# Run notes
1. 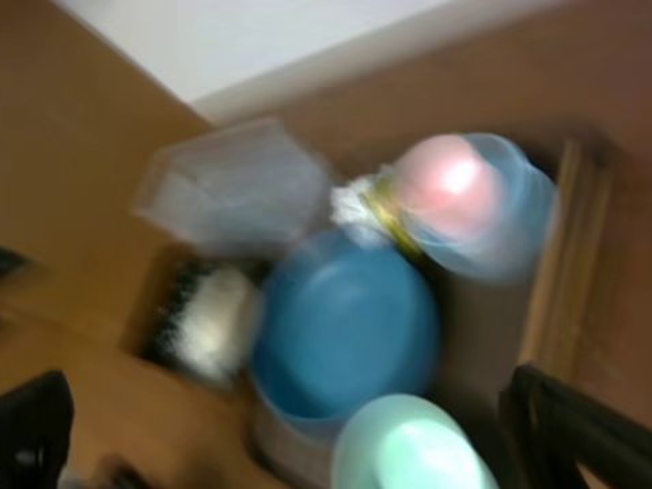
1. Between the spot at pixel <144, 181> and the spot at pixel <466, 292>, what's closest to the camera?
the spot at pixel <466, 292>
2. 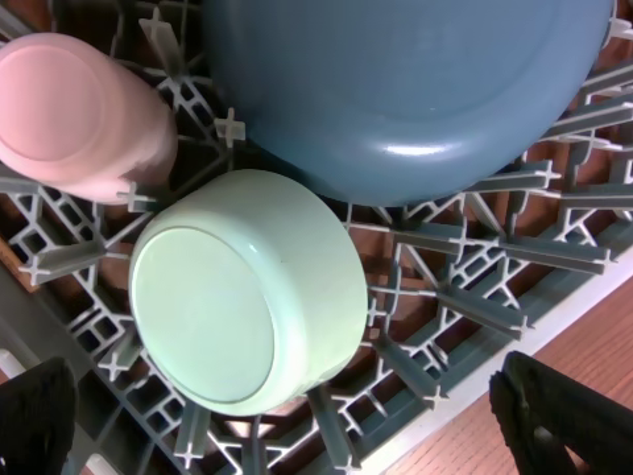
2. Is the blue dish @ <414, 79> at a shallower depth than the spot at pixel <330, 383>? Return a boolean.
true
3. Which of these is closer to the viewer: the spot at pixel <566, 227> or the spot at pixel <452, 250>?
the spot at pixel <452, 250>
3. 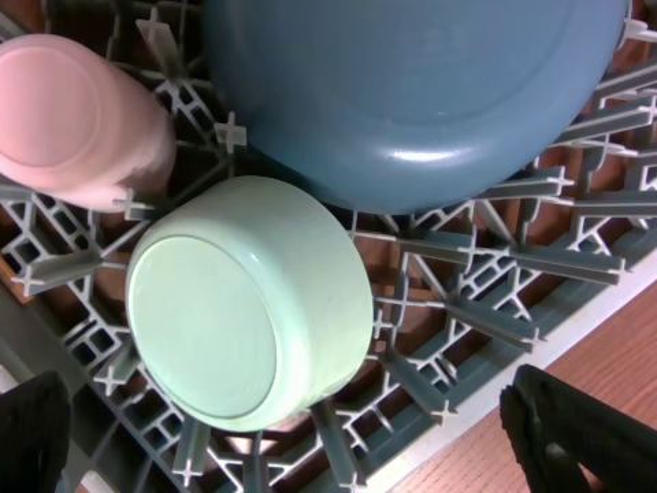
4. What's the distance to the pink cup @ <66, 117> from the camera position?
15.3 centimeters
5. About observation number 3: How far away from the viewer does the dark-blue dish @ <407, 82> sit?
18.9 centimeters
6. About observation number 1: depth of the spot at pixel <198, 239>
75.1 centimeters
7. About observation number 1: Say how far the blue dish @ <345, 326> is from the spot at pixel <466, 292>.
13.2 centimeters
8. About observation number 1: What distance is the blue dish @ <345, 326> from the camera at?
48.5 centimeters
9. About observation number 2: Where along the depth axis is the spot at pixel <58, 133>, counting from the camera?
15.4 centimeters
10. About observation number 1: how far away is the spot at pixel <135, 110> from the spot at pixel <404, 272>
84.8 centimeters
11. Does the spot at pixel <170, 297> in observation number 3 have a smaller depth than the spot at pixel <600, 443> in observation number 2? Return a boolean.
false
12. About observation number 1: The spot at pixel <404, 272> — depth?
43.4 centimeters
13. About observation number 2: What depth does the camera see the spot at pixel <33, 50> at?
15.0 centimeters
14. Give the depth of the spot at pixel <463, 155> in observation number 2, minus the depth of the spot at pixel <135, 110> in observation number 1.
-79.8 centimeters
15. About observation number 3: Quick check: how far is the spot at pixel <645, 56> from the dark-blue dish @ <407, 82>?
21.2 centimeters
